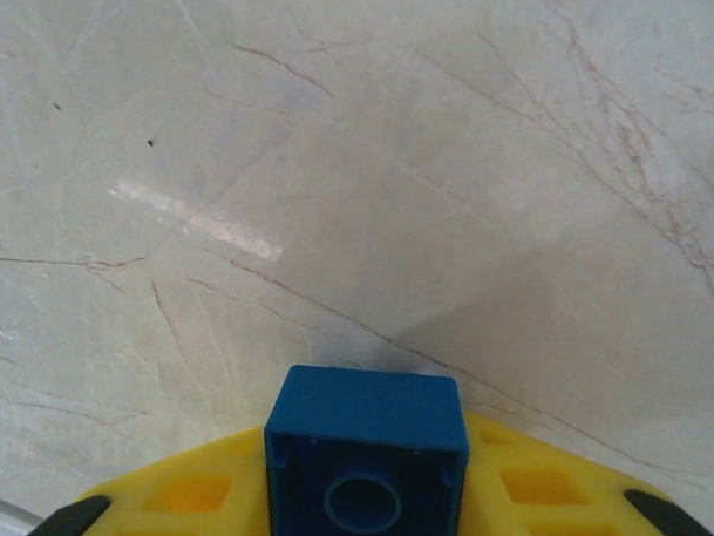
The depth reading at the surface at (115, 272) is ten centimetres.
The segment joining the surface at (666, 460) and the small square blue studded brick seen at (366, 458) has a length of seven centimetres.
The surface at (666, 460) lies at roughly nine centimetres from the camera.
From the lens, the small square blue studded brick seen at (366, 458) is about seven centimetres away.
